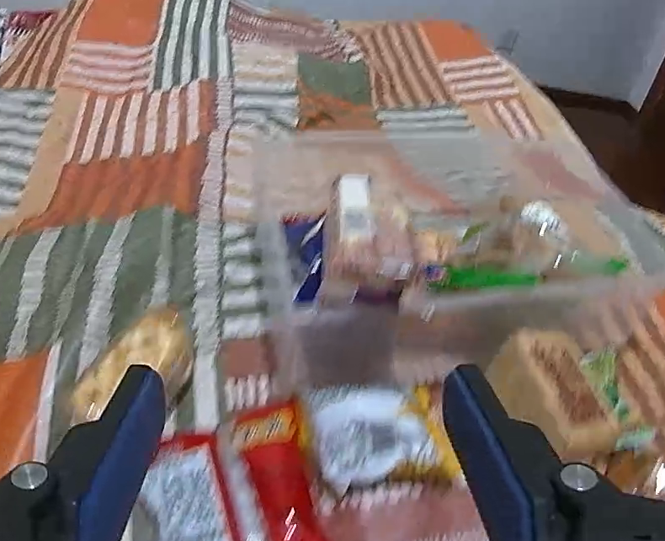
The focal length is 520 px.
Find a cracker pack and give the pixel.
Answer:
(138, 354)

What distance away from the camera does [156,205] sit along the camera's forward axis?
0.36 m

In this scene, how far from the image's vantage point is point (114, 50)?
0.59 meters

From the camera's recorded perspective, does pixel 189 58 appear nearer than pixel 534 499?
No

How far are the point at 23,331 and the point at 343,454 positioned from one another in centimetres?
20.9

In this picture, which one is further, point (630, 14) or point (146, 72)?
point (630, 14)

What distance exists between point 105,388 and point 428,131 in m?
0.51

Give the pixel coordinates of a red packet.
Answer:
(281, 539)

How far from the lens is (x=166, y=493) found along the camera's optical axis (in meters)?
0.22

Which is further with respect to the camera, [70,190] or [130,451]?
[70,190]

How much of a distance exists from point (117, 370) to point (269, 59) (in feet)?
1.60

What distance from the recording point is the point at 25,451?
222mm

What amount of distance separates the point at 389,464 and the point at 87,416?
0.14 m

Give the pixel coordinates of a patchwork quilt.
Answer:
(54, 202)

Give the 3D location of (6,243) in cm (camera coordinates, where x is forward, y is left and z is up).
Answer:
(33.8, 24.8, 1.8)

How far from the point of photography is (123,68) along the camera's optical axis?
580 mm

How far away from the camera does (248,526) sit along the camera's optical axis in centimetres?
20.2

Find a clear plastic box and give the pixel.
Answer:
[475,316]

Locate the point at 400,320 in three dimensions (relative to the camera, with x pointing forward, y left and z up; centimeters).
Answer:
(23.7, -3.1, -2.3)

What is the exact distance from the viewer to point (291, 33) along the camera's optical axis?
0.76 m

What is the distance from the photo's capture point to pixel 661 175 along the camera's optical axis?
183.5cm
